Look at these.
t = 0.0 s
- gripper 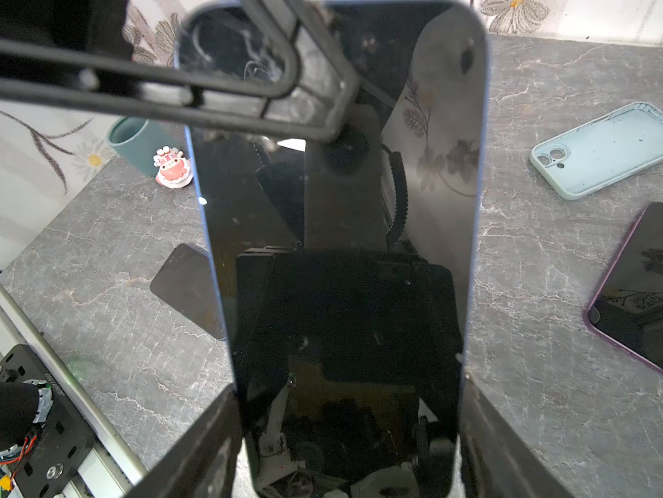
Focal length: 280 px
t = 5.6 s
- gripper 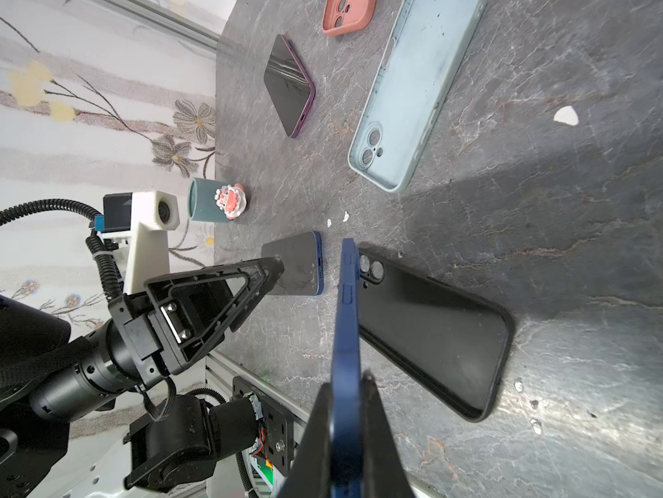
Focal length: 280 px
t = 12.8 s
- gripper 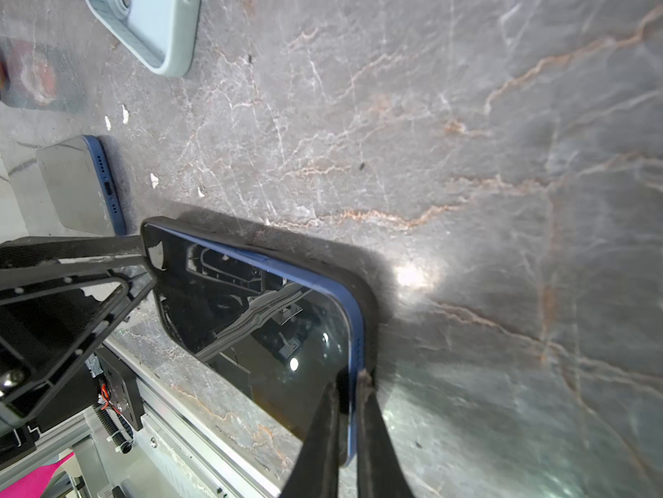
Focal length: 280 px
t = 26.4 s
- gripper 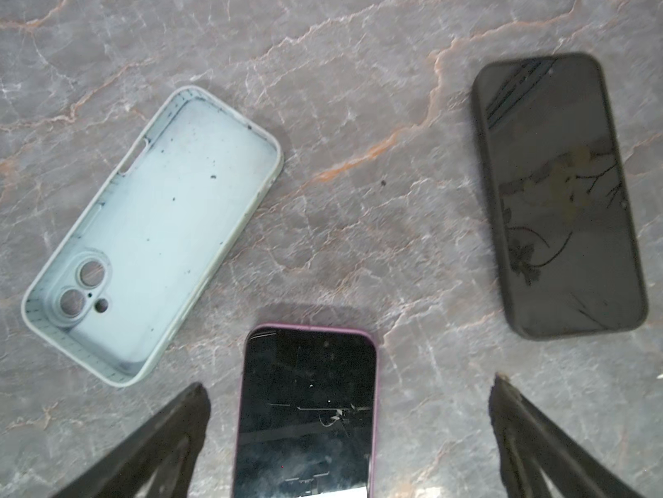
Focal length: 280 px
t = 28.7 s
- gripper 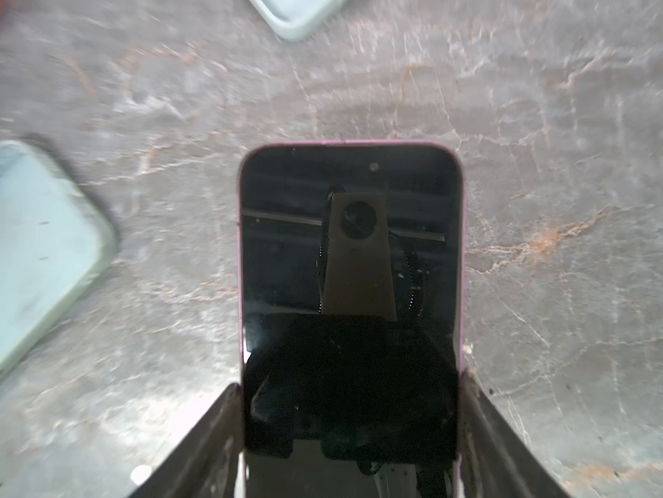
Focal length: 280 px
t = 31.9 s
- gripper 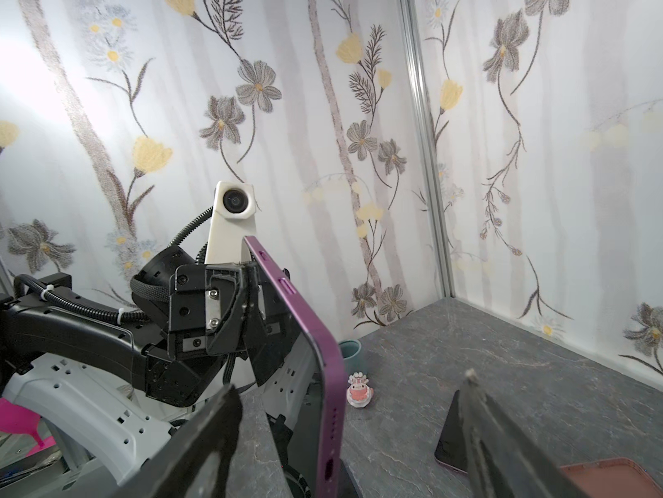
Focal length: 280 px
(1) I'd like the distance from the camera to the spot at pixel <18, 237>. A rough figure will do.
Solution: 23 in
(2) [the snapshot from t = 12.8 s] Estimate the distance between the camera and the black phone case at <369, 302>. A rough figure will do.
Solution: 4 in
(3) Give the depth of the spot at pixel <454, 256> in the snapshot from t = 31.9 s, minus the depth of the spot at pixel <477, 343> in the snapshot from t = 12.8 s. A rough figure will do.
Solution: 32 in
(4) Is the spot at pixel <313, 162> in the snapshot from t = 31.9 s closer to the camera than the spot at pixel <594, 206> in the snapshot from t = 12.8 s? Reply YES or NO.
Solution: NO
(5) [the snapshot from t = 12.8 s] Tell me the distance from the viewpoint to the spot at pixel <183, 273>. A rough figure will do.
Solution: 6 in
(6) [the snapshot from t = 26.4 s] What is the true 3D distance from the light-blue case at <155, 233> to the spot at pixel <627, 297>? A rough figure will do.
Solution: 10 in
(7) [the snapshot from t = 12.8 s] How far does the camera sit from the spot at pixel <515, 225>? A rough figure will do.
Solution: 3 in
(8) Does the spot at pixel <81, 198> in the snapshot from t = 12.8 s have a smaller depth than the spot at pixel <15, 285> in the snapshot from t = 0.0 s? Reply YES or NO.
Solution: YES
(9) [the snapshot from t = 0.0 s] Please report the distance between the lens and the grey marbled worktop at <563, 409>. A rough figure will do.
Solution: 9 in
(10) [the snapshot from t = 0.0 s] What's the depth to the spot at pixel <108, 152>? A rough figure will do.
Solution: 23 in
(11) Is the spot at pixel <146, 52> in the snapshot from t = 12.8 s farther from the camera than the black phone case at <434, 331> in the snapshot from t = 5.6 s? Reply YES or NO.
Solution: NO
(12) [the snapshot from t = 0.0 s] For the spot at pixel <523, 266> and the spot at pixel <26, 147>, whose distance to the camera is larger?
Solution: the spot at pixel <26, 147>
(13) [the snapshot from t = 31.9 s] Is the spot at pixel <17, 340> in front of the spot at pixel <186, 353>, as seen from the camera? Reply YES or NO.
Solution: NO
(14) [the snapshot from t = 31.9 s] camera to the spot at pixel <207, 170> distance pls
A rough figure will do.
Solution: 27 in
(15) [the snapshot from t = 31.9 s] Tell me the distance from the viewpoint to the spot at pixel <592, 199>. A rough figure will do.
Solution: 20 in
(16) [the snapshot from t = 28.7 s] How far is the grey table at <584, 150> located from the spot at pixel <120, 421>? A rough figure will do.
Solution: 10 in
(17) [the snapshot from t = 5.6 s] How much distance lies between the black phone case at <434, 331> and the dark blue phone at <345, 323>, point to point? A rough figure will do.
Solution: 5 in
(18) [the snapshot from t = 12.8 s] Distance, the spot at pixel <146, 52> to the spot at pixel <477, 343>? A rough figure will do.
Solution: 7 in
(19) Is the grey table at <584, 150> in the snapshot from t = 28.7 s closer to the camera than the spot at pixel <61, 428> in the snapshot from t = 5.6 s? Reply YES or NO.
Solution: YES
